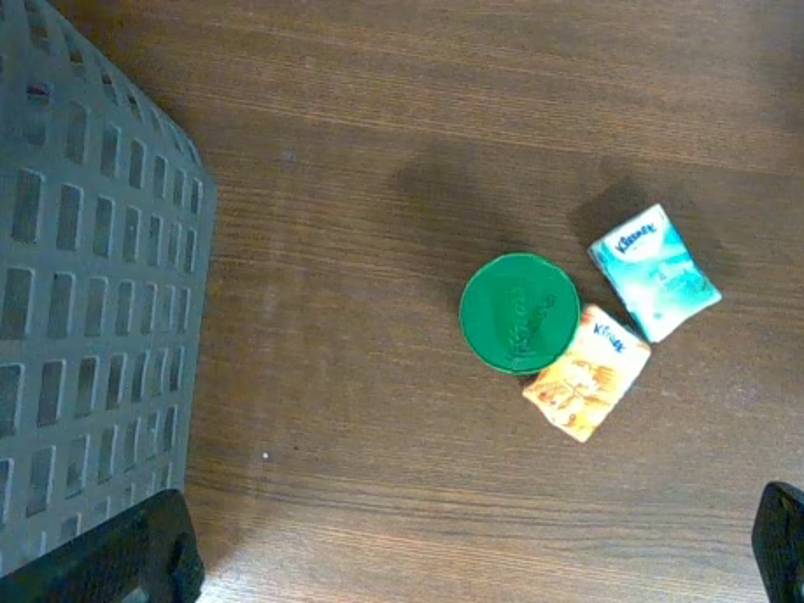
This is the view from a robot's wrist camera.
Input: To land on the green lid, should the grey basket at 65,190 move up or down on screen?
Output: Down.
Input: When the teal packet is moved over to the grey basket at 65,190, does it end up farther from the camera or closer to it?
Output: Closer.
Input: In relation to the green lid, is the grey basket at 65,190 right or left in the image?
Output: Left.
Input: in the photo, which way should the gripper shift sideways to get out of the way of the teal packet?
Output: Left.
Input: So if the arm pushes the gripper 10 centimeters forward, do the fingertips end up past the green lid or not?
Output: No.
